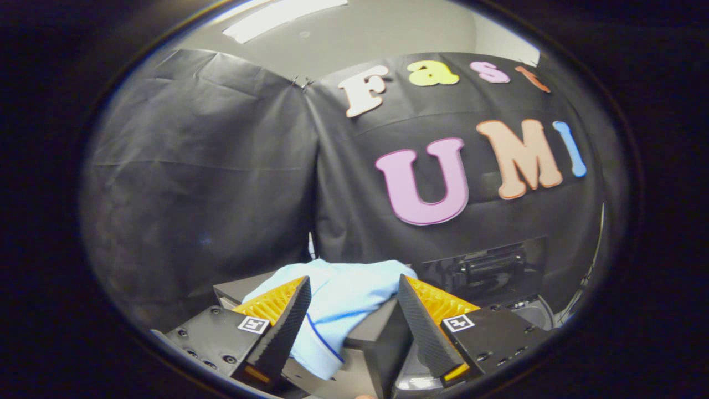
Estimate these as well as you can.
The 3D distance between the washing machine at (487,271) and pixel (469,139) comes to 46.0 cm.
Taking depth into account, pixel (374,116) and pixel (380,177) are 29.1 cm apart.
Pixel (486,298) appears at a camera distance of 31.5 cm.
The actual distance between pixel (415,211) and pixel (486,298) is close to 39.0 cm.
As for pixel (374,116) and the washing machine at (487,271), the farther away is pixel (374,116).
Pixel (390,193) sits 61.9 cm from the camera.
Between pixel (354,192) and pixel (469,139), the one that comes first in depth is pixel (469,139).
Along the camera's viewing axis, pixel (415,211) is 58.0 cm out.
